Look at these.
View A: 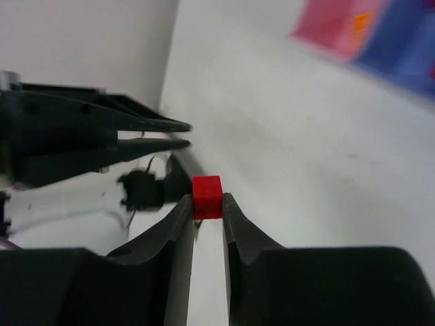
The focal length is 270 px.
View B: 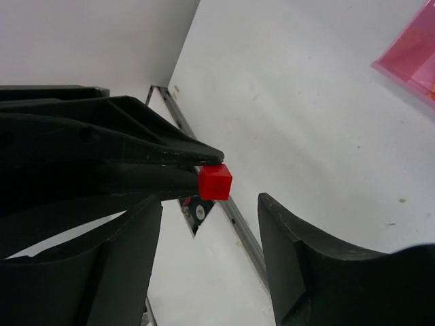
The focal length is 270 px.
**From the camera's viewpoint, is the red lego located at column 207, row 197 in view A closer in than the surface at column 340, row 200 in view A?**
Yes.

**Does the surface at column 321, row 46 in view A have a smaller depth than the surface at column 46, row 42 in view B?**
Yes.

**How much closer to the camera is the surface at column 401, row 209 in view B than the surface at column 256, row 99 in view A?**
13.4cm.

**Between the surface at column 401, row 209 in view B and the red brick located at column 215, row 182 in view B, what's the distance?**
~22.0cm.

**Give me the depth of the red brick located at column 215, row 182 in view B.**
~15.5cm.

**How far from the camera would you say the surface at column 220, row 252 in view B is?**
~50.4cm.

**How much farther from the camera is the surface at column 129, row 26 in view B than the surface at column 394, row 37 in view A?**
37.4cm.

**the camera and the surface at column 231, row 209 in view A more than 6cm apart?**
Yes.

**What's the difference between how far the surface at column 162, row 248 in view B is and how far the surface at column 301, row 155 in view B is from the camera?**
~34.7cm.

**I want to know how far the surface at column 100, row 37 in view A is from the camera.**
~65.0cm.

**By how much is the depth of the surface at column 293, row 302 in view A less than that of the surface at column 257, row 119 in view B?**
39.8cm.

